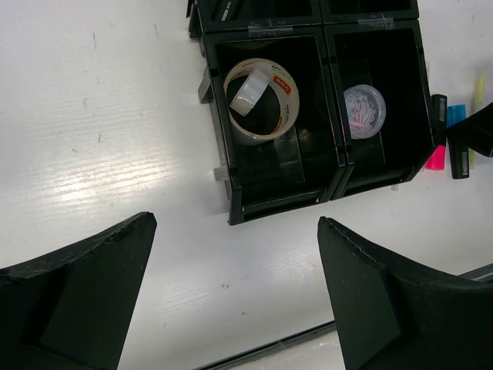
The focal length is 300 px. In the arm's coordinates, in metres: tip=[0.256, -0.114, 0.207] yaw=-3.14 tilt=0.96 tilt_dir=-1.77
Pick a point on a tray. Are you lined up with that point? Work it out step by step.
Tray: pixel (232, 208)
Where the gripper would land if lowered straight down: (192, 209)
Offset right in the image ≈ 0.033 m
Offset up in the image ≈ 0.003 m
Image right, in the arm's axes = (cos(yaw), sin(yaw)) = (cos(-3.14), sin(-3.14)) = (-1.000, -0.002)
Image up, in the arm's axes = (-sin(yaw), cos(yaw)) = (0.002, -1.000)
Move = offset right · image right + offset up · image up = 0.033 · (-1.000, -0.002) + 0.003 · (0.002, -1.000) = (-0.033, -0.003) m
New position = tip + move = (0.256, -0.114) + (-0.033, -0.003) = (0.223, -0.117) m
Distance to move = √((-0.033)² + (-0.003)²) = 0.033 m
Lined up (within 0.02 m)? 0.033 ≥ 0.02, so no
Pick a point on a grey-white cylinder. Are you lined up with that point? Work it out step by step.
Grey-white cylinder: pixel (248, 94)
Where the gripper would land if lowered straight down: (192, 209)
Offset right in the image ≈ 0.047 m
Offset up in the image ≈ 0.117 m
Image right, in the arm's axes = (cos(yaw), sin(yaw)) = (cos(-3.14), sin(-3.14)) = (-1.000, -0.002)
Image up, in the arm's axes = (-sin(yaw), cos(yaw)) = (0.002, -1.000)
Move = offset right · image right + offset up · image up = 0.047 · (-1.000, -0.002) + 0.117 · (0.002, -1.000) = (-0.047, -0.117) m
New position = tip + move = (0.256, -0.114) + (-0.047, -0.117) = (0.209, -0.231) m
Distance to move = √((-0.047)² + (-0.117)²) = 0.126 m
Lined up (within 0.02 m)? 0.126 ≥ 0.02, so no
